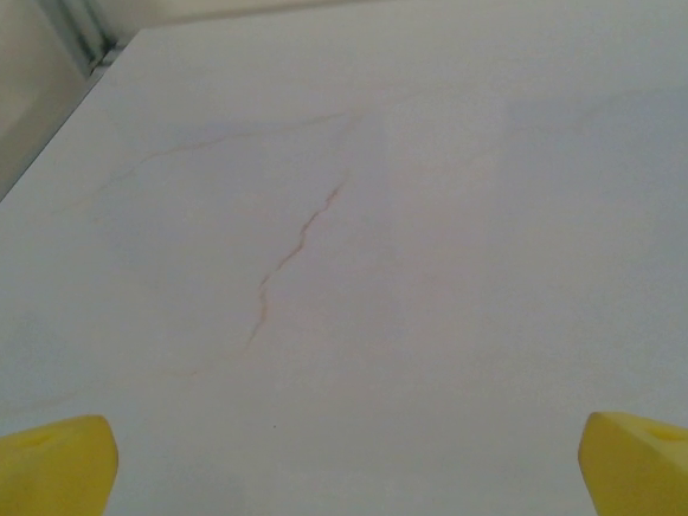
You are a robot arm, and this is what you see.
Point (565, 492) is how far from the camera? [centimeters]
13.4 centimeters
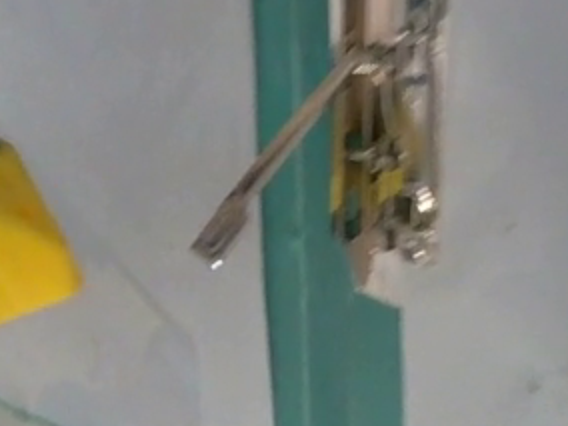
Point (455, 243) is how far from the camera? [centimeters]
20.2 centimeters
